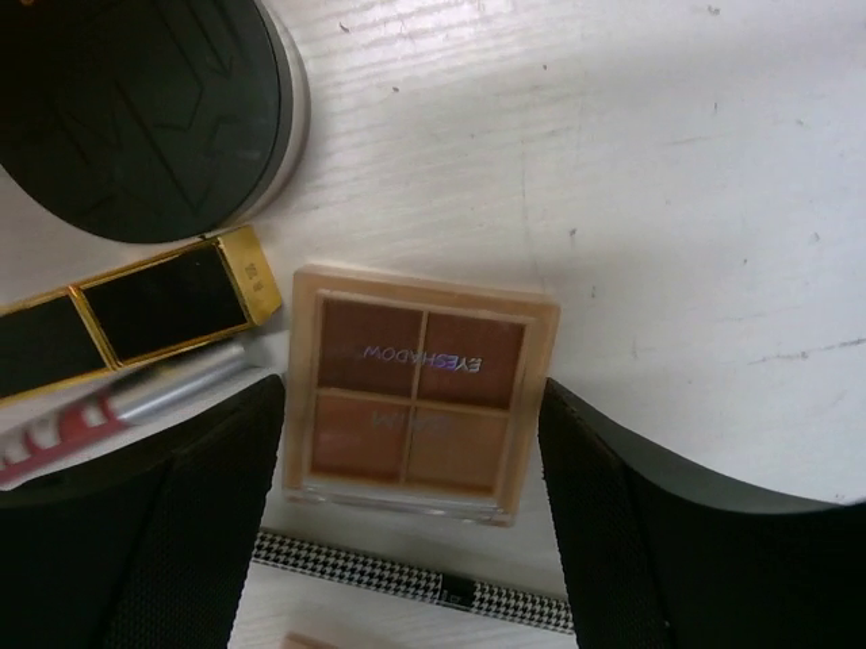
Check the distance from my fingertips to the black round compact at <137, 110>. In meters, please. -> The separation between the fingertips and the black round compact at <137, 110> measures 0.092 m.
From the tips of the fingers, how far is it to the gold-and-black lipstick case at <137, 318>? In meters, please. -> Distance from the claw tips to the gold-and-black lipstick case at <137, 318> is estimated at 0.071 m.
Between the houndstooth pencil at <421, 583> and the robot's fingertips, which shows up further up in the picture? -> The robot's fingertips are further up in the picture.
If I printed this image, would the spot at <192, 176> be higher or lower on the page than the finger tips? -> In the image, the spot at <192, 176> appears higher than the finger tips.
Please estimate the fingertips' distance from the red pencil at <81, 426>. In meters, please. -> The straight-line distance between the gripper tips and the red pencil at <81, 426> is 0.091 m.
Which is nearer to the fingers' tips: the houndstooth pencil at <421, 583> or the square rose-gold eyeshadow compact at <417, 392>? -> Of the two candidates, the houndstooth pencil at <421, 583> and the square rose-gold eyeshadow compact at <417, 392>, the one nearest the TCP is the square rose-gold eyeshadow compact.
